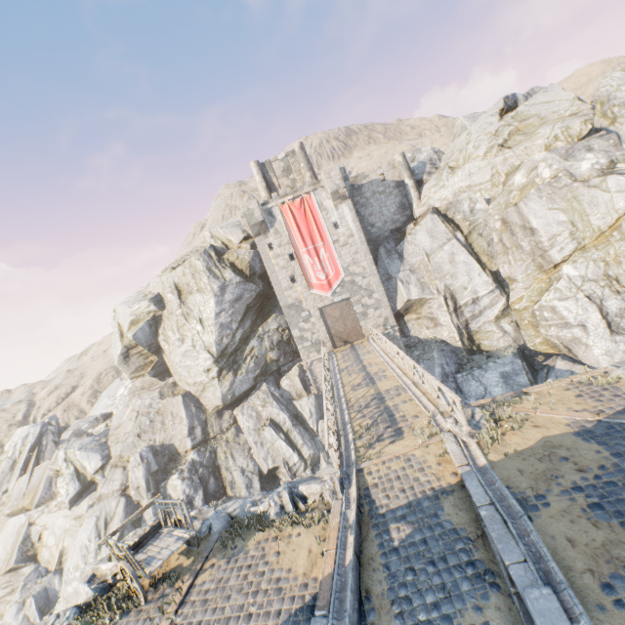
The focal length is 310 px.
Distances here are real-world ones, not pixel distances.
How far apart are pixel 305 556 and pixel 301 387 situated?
21.0m

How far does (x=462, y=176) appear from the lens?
1040 inches

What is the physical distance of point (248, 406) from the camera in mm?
28172

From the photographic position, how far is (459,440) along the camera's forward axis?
9570mm

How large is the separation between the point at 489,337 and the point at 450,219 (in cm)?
1068

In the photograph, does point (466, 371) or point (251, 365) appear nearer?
point (466, 371)

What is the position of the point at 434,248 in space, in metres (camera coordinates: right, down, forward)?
(10.55, -5.55, 27.11)

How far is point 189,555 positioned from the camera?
30.5 feet

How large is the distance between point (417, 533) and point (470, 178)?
26973 mm

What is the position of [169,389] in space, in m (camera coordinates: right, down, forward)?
(-14.27, 7.65, 31.17)

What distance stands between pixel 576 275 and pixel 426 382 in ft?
45.7

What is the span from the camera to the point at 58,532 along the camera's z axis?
82.9 feet

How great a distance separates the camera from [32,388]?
60750 millimetres

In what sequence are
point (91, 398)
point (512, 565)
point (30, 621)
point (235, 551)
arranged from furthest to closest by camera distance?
point (91, 398), point (30, 621), point (235, 551), point (512, 565)

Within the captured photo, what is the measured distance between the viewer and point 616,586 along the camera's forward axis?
4918mm

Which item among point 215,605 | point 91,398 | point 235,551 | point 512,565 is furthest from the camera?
point 91,398

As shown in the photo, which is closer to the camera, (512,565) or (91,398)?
(512,565)

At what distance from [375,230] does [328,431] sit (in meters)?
23.3

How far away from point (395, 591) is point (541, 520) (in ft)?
11.1

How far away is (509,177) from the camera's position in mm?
23875

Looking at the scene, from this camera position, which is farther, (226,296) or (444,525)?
(226,296)

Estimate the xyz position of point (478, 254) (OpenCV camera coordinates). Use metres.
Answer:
(13.55, -4.76, 25.58)

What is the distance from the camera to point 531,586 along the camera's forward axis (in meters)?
5.21
